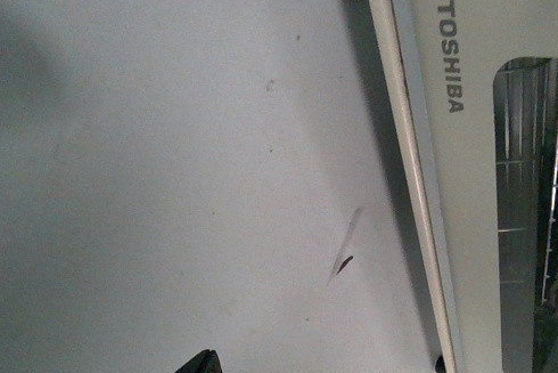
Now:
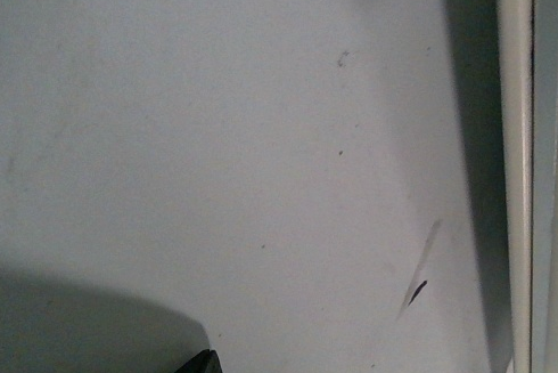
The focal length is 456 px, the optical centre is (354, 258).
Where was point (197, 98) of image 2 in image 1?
[166, 111]
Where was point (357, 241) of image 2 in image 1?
[286, 216]
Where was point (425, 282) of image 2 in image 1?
[351, 257]
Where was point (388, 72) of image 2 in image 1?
[306, 94]
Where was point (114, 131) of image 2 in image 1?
[115, 130]
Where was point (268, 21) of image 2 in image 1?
[213, 62]
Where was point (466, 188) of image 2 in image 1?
[384, 184]
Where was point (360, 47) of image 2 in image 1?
[282, 77]
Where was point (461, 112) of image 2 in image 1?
[374, 124]
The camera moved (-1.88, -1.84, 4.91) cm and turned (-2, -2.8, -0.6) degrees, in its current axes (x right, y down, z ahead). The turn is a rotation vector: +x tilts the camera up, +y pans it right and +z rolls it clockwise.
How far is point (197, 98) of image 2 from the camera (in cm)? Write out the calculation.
Match in image 1: (166, 111)
Lens distortion: small
With the camera's turn undone = (166, 111) rotated by (2, 2.8, 0.6) degrees = (191, 94)
Disparity in x = 191 - 197 = -6 px, too small to triangulate
Depth by eye ≈ 8.1 cm
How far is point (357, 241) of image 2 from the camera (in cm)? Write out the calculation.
Match in image 1: (286, 216)
Lens distortion: small
With the camera's turn undone = (286, 216) rotated by (2, 2.8, 0.6) degrees = (309, 200)
Disparity in x = 309 - 357 = -48 px
Pixels from centre = 309 - 354 = -45 px
Depth = (focal length * move right - pixels from centre * move ahead) / disparity = (456 * (-1.88) - (-45) * 4.91) / (-48) = (-857.28 - (-220.95)) / (-48) = -636.33 / (-48) = 13.3 cm
